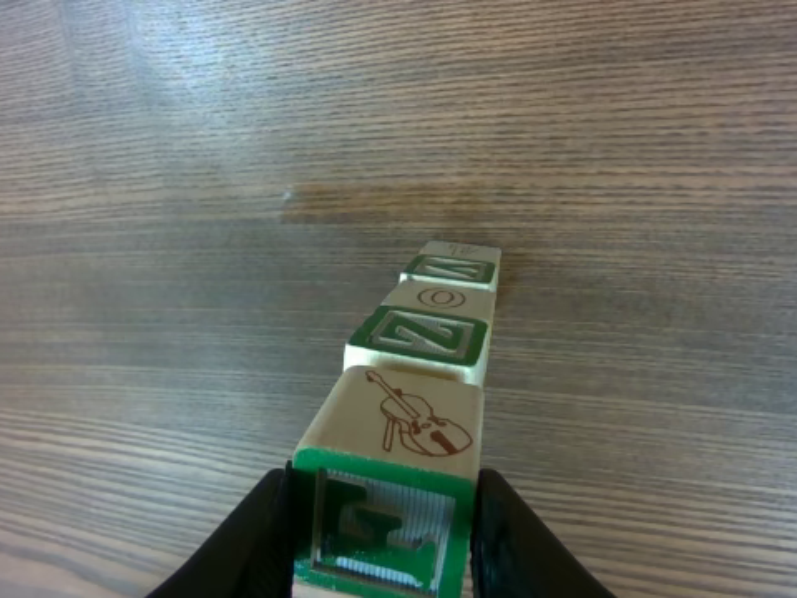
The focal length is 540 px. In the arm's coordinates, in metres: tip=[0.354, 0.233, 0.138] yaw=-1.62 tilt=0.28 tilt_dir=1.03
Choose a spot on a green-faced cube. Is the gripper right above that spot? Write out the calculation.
Green-faced cube: at (392, 441)
Spot straight below the gripper: (384, 495)
Gap right in the image ≈ 0.001 m
Gap up in the image ≈ 0.012 m
Image right, in the arm's axes = (cos(yaw), sin(yaw)) = (cos(-1.62), sin(-1.62)) = (-0.049, -0.999)
Image up, in the arm's axes = (-sin(yaw), cos(yaw)) = (0.999, -0.049)
Move = gap right × image right + gap up × image up = 0.001 × (-0.049, -0.999) + 0.012 × (0.999, -0.049) = (0.012, -0.002) m
Goal = tip + move = (0.354, 0.233) + (0.012, -0.002) = (0.366, 0.231) m
Distance to move = √(0.012² + (-0.002)²) = 0.012 m
Lined up (within 0.02 m)? 0.012 < 0.02, so yes
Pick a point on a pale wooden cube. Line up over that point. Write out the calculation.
Pale wooden cube: at (459, 264)
Spot straight below the gripper: (384, 495)
Gap right in the image ≈ -0.002 m
Gap up in the image ≈ 0.017 m
Image right, in the arm's axes = (cos(yaw), sin(yaw)) = (cos(-1.62), sin(-1.62)) = (-0.049, -0.999)
Image up, in the arm's axes = (-sin(yaw), cos(yaw)) = (0.999, -0.049)
Move = gap right × image right + gap up × image up = -0.002 × (-0.049, -0.999) + 0.017 × (0.999, -0.049) = (0.017, 0.001) m
Goal = tip + move = (0.354, 0.233) + (0.017, 0.001) = (0.371, 0.234) m
Distance to move = √(0.017² + 0.001²) = 0.017 m
Already lined up (within 0.02 m)? 0.017 < 0.02, so yes
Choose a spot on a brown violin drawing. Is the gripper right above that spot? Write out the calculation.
Brown violin drawing: at (432, 437)
Spot straight below the gripper: (384, 495)
Gap right in the image ≈ 0.007 m
Gap up in the image ≈ 0.011 m
Image right, in the arm's axes = (cos(yaw), sin(yaw)) = (cos(-1.62), sin(-1.62)) = (-0.049, -0.999)
Image up, in the arm's axes = (-sin(yaw), cos(yaw)) = (0.999, -0.049)
Move = gap right × image right + gap up × image up = 0.007 × (-0.049, -0.999) + 0.011 × (0.999, -0.049) = (0.011, -0.008) m
Goal = tip + move = (0.354, 0.233) + (0.011, -0.008) = (0.365, 0.225) m
Distance to move = √(0.011² + (-0.008)²) = 0.014 m
Lined up (within 0.02 m)? 0.014 < 0.02, so yes
